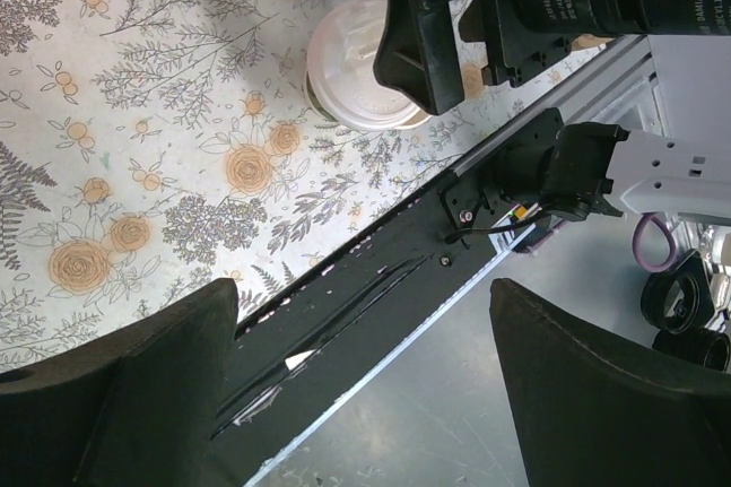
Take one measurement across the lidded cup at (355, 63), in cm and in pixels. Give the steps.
Physical size ~ 8.5 cm
Opposite edges: (335, 9), (380, 130)
Apparent size = sqrt((380 - 335)**2 + (130 - 9)**2) = 129 px
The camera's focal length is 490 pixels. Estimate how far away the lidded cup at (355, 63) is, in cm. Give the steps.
Distance from the camera = focal length * physical size / apparent size = 490 * 8.5 / 129 = 32.3 cm
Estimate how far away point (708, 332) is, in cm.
71.7
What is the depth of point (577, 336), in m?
0.095
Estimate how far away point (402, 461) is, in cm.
53.5
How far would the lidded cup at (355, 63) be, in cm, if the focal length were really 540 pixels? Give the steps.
Distance from the camera = focal length * physical size / apparent size = 540 * 8.5 / 129 = 35.6 cm
